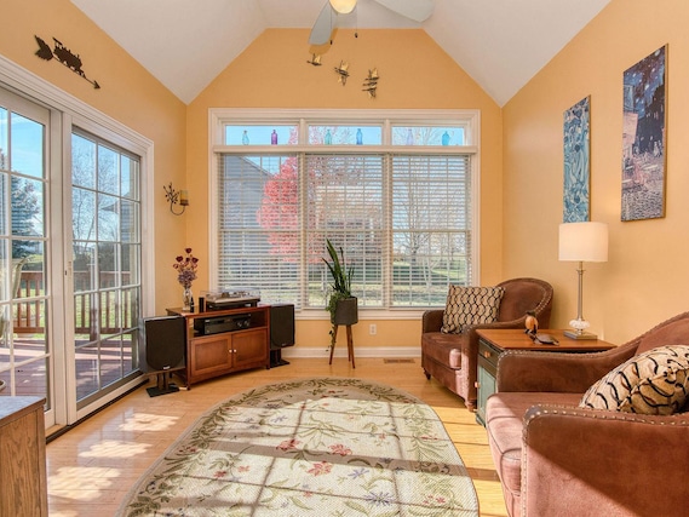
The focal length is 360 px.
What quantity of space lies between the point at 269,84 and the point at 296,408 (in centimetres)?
335

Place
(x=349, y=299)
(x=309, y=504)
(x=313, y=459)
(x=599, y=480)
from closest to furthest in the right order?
1. (x=599, y=480)
2. (x=309, y=504)
3. (x=313, y=459)
4. (x=349, y=299)

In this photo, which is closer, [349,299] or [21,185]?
[21,185]

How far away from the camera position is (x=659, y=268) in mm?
1890

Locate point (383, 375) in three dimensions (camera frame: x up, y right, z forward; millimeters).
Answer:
(-1128, 377, 3455)

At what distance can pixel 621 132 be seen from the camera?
2168 millimetres

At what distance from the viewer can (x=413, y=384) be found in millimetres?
3229

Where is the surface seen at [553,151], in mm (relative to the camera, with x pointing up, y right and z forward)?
(884, 1743, 2940)

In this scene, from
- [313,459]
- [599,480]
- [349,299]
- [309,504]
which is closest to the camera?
[599,480]

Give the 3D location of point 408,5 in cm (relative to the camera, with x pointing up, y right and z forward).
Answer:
(174, 44, 247)

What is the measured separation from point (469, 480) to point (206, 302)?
257 cm

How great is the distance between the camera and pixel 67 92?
2.45 metres

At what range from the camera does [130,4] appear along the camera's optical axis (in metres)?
2.68

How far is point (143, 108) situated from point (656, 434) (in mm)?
3982

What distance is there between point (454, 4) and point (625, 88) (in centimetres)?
183

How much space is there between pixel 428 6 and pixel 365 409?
2.89m

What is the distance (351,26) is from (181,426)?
3997mm

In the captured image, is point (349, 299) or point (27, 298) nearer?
point (27, 298)

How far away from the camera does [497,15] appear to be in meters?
2.96

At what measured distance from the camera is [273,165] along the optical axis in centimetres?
411

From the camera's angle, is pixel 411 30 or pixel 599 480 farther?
pixel 411 30

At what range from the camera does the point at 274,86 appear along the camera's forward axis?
403 cm

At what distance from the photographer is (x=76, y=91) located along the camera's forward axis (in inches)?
99.7
